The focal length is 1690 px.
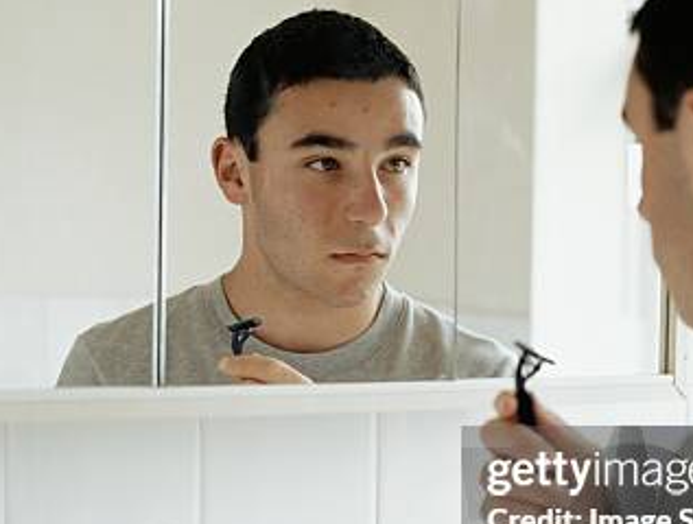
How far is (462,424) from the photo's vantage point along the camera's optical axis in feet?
4.96

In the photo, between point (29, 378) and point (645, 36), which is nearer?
point (645, 36)

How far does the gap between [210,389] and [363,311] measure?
0.51 ft

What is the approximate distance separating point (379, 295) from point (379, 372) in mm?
62

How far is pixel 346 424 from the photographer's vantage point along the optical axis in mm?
1467

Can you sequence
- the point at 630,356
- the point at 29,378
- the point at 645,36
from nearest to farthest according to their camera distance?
the point at 645,36 < the point at 29,378 < the point at 630,356

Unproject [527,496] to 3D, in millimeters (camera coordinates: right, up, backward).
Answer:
(124, -160, -1147)

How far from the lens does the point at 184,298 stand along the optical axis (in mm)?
1276

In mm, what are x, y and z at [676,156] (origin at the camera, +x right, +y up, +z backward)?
(192, 62, -986)

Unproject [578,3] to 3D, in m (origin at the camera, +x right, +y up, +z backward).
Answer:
(0.19, 0.22, -1.43)

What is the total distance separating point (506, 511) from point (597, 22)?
0.48 meters

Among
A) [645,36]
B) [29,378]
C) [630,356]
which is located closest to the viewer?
[645,36]

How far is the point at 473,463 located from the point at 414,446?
6 centimetres

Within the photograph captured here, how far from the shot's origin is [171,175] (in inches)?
50.0

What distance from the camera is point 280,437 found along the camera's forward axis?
1.43 m

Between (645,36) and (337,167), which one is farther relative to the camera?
(337,167)

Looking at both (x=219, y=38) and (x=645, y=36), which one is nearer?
(x=645, y=36)

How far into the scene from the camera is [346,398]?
1.33 meters

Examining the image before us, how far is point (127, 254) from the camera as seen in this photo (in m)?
1.26

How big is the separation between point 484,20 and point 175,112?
28 centimetres

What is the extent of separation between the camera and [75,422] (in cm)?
127

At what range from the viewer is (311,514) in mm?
1449

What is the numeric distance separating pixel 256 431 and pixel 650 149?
529 mm
